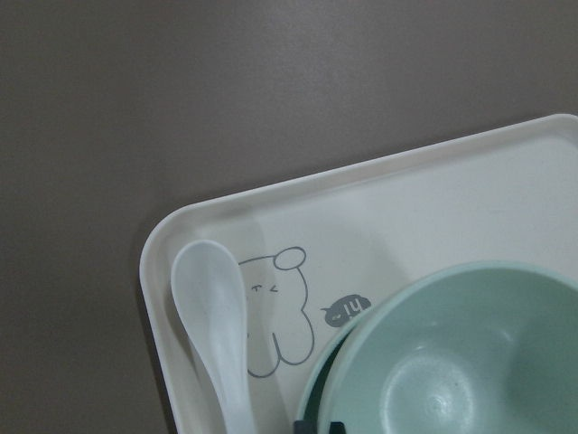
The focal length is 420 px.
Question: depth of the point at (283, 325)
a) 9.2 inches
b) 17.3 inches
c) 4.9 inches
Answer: a

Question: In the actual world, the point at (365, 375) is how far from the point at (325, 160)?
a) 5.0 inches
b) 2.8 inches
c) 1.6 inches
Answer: a

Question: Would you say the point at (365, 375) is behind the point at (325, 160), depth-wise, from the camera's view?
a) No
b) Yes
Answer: a

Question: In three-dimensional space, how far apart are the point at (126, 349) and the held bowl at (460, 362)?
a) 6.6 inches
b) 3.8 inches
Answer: a

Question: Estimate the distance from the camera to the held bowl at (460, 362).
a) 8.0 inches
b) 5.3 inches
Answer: a

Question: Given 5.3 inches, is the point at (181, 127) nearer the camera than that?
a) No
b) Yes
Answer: a

